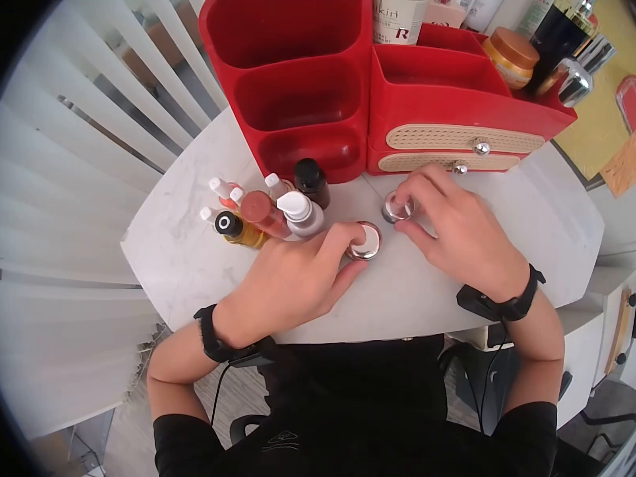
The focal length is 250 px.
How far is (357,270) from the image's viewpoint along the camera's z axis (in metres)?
0.254

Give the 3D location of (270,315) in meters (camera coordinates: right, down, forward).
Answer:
(-0.046, 0.071, 0.217)

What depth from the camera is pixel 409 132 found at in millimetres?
193

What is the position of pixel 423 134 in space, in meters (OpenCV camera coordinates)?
(0.093, -0.096, 0.194)

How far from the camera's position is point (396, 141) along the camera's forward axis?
0.209 m

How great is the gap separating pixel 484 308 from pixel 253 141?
0.317 m

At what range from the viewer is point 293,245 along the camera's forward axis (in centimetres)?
22.3

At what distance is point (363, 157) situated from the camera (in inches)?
10.94

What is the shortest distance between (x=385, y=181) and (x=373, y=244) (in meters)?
0.093

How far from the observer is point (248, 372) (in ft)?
3.377

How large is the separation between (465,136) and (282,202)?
184 mm

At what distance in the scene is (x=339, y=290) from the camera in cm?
24.3

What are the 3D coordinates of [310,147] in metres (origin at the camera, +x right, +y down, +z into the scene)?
(-0.012, -0.115, 0.295)

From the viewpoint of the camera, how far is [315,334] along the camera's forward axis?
0.288 m

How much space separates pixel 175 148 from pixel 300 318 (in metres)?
0.648

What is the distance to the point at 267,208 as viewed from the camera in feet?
0.709

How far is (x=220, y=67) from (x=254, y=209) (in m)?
0.132
